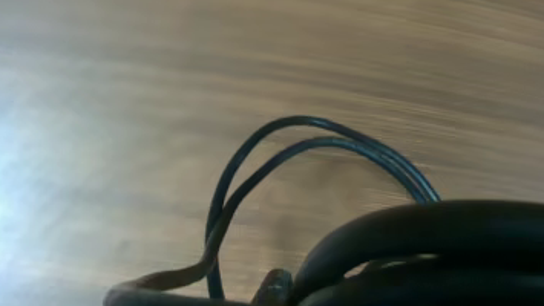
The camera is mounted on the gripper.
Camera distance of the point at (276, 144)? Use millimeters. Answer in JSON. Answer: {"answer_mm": 319}
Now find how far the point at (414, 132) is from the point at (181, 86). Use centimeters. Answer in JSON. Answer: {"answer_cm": 15.8}
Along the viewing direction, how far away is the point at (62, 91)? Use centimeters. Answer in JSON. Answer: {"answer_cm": 31.3}
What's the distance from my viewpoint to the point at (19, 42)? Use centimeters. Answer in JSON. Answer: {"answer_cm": 31.8}
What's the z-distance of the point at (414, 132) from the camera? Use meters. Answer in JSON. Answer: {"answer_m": 0.332}
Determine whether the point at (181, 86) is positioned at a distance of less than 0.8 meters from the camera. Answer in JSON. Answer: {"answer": true}
